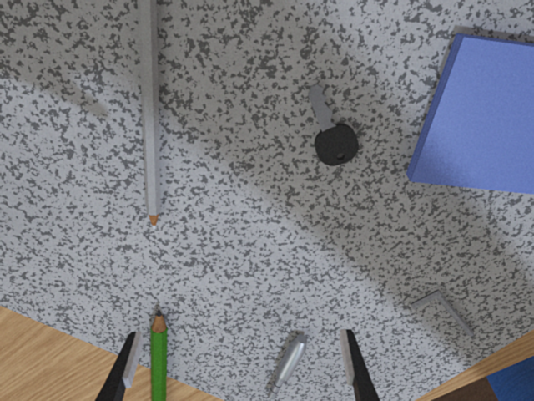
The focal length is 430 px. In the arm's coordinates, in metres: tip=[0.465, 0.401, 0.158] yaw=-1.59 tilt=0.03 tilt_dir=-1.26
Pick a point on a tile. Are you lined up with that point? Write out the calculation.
Tile: pixel (481, 119)
Going straight down, the gripper lands at: (245, 179)
Error right in the image ≈ 0.112 m
Error up in the image ≈ 0.034 m
Image right, in the arm's axes = (cos(yaw), sin(yaw)) = (cos(-1.59), sin(-1.59)) = (-0.019, -1.000)
Image up, in the arm's axes = (-sin(yaw), cos(yaw)) = (1.000, -0.019)
Move = error right * image right + error up * image up = 0.112 * (-0.019, -1.000) + 0.034 * (1.000, -0.019) = (0.032, -0.113) m
New position = tip + move = (0.465, 0.401) + (0.032, -0.113) = (0.497, 0.288) m
Length of the move = sqrt(0.032^2 + (-0.113)^2) = 0.117 m
Lined up (within 0.02 m)? 0.117 >= 0.02, so no
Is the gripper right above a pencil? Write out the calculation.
Pencil: pixel (150, 104)
Going straight down, the gripper lands at: (245, 179)
Error right in the image ≈ -0.040 m
Error up in the image ≈ 0.044 m
Image right, in the arm's axes = (cos(yaw), sin(yaw)) = (cos(-1.59), sin(-1.59)) = (-0.019, -1.000)
Image up, in the arm's axes = (-sin(yaw), cos(yaw)) = (1.000, -0.019)
Move = error right * image right + error up * image up = -0.040 * (-0.019, -1.000) + 0.044 * (1.000, -0.019) = (0.045, 0.039) m
New position = tip + move = (0.465, 0.401) + (0.045, 0.039) = (0.510, 0.440) m
Length of the move = sqrt(0.045^2 + 0.039^2) = 0.060 m
Lined up (within 0.02 m)? 0.060 >= 0.02, so no
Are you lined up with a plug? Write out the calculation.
Plug: pixel (288, 363)
Going straight down, the gripper lands at: (245, 179)
Error right in the image ≈ 0.024 m
Error up in the image ≈ -0.142 m
Image right, in the arm's axes = (cos(yaw), sin(yaw)) = (cos(-1.59), sin(-1.59)) = (-0.019, -1.000)
Image up, in the arm's axes = (-sin(yaw), cos(yaw)) = (1.000, -0.019)
Move = error right * image right + error up * image up = 0.024 * (-0.019, -1.000) + (-0.142) * (1.000, -0.019) = (-0.142, -0.021) m
New position = tip + move = (0.465, 0.401) + (-0.142, -0.021) = (0.323, 0.380) m
Length of the move = sqrt((-0.142)^2 + (-0.021)^2) = 0.144 m
Lined up (within 0.02 m)? 0.144 >= 0.02, so no
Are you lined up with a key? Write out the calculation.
Key: pixel (331, 133)
Going straight down, the gripper lands at: (245, 179)
Error right in the image ≈ 0.043 m
Error up in the image ≈ 0.027 m
Image right, in the arm's axes = (cos(yaw), sin(yaw)) = (cos(-1.59), sin(-1.59)) = (-0.019, -1.000)
Image up, in the arm's axes = (-sin(yaw), cos(yaw)) = (1.000, -0.019)
Move = error right * image right + error up * image up = 0.043 * (-0.019, -1.000) + 0.027 * (1.000, -0.019) = (0.026, -0.044) m
New position = tip + move = (0.465, 0.401) + (0.026, -0.044) = (0.491, 0.357) m
Length of the move = sqrt(0.026^2 + (-0.044)^2) = 0.051 m
Lined up (within 0.02 m)? 0.051 >= 0.02, so no
